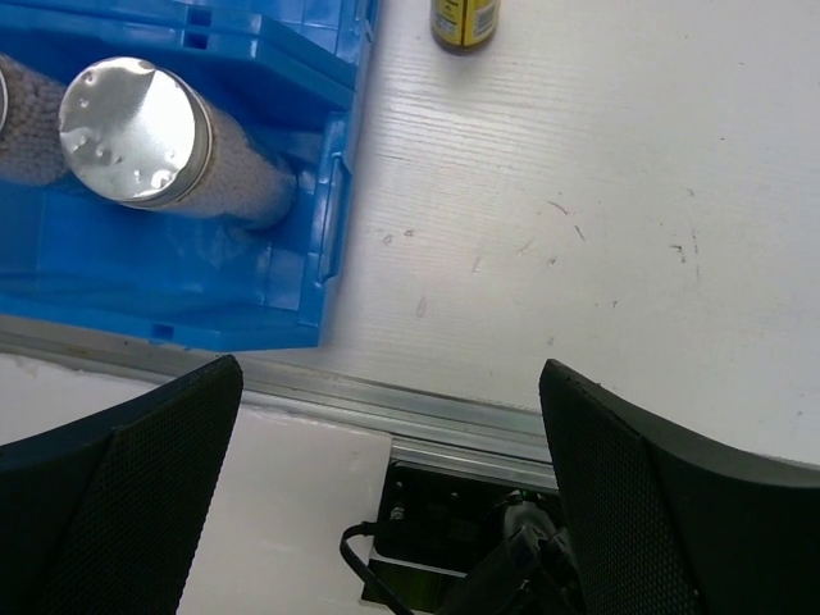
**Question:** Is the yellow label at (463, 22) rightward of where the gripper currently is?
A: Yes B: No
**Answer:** A

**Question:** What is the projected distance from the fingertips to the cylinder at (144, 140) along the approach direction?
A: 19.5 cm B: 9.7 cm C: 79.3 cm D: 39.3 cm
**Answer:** B

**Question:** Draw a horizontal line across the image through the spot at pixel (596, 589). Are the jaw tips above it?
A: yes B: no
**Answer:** A

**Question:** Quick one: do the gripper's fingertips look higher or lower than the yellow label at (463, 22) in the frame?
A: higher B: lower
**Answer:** B

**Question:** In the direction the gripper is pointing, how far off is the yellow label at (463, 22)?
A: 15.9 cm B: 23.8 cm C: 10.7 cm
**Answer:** B

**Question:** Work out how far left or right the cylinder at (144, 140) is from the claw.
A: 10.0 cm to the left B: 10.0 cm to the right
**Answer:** A

